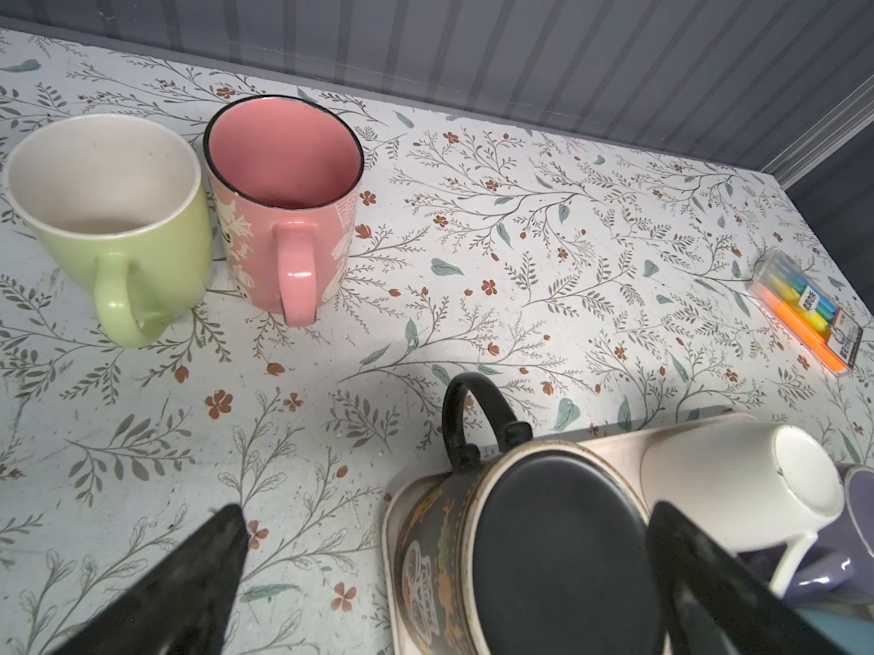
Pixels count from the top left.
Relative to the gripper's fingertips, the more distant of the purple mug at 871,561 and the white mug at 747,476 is the purple mug.
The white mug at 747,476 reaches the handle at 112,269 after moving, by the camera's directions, 35 cm to the left, 12 cm up and 6 cm back.
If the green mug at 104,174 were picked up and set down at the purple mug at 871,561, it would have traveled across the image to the right.
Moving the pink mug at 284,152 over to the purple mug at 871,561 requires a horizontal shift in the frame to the right.
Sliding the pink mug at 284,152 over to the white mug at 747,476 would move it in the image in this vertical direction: down.
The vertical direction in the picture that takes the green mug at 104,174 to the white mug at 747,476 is down.
